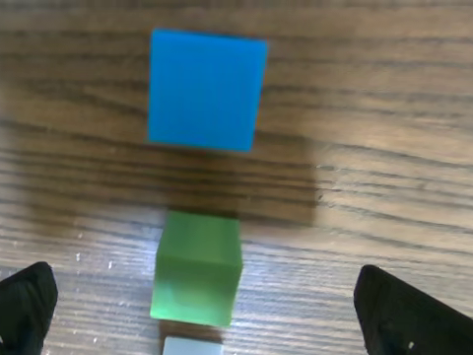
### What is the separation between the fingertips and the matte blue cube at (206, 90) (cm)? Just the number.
5.7

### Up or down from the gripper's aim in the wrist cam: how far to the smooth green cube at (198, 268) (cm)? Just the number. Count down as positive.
-0.5

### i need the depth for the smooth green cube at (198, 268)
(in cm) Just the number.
9.6

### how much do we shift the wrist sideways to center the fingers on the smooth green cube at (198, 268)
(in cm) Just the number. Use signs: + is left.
0.2

